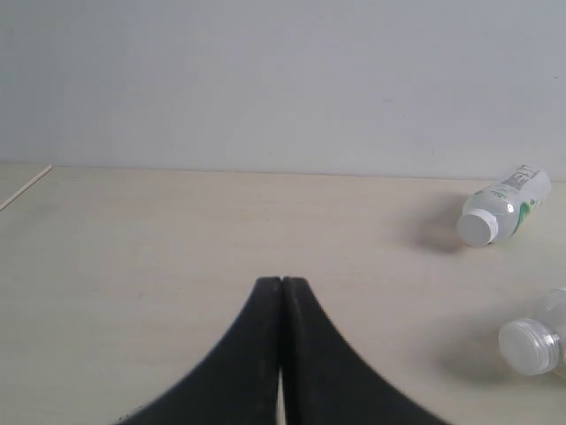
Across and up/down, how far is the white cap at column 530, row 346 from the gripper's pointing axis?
7.2 in right, 5.9 in down
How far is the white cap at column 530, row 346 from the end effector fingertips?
11.4 in
